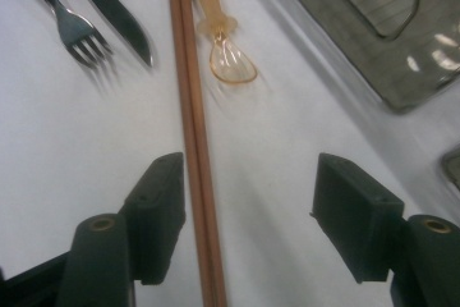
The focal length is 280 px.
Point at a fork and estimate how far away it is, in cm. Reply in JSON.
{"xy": [78, 33], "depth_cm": 18.8}
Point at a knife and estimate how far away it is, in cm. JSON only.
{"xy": [125, 30], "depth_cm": 18.8}
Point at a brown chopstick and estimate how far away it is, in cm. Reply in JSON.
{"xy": [208, 252], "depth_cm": 14.7}
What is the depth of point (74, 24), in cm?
19.1
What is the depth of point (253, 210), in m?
0.154
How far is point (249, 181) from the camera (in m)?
0.159
